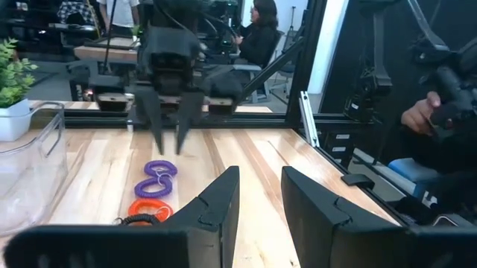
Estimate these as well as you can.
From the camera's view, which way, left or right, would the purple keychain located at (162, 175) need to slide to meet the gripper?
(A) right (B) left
(A) right
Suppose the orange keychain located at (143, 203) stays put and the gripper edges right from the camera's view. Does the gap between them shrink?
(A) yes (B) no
(B) no
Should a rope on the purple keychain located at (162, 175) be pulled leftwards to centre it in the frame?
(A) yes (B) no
(B) no
